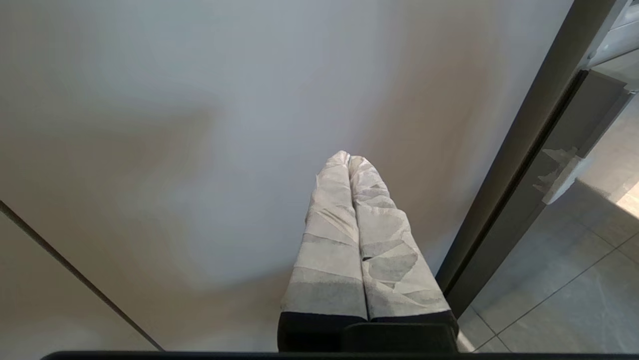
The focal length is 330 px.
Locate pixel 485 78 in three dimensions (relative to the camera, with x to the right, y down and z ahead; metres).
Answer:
(0.178, -0.115, 0.345)

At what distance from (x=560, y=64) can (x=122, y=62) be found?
0.478 m

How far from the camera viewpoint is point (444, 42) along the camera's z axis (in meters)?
0.278

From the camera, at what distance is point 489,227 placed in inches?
24.06

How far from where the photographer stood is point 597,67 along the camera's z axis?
0.389 metres

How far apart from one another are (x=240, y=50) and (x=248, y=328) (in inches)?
15.96

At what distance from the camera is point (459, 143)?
409mm

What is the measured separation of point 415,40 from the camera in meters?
0.261

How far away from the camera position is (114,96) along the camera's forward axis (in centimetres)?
18.1

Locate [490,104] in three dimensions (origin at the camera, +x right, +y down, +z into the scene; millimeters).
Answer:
(207, -97, 387)

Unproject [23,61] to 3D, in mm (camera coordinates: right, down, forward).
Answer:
(-140, -59, 152)

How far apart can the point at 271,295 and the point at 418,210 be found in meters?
0.242

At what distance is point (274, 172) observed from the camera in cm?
28.1

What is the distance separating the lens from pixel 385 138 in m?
0.326

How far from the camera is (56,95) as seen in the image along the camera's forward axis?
0.548 ft

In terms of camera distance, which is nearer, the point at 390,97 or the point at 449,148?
the point at 390,97

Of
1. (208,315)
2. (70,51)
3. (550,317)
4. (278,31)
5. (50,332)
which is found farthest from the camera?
(550,317)

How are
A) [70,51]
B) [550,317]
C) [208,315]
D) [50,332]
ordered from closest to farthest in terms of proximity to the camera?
1. [70,51]
2. [50,332]
3. [208,315]
4. [550,317]

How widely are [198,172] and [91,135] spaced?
7.2cm

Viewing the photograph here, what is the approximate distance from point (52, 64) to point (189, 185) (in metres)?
0.112

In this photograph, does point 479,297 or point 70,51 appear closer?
point 70,51

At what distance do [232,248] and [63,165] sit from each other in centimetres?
16.6

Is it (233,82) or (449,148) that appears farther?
(449,148)
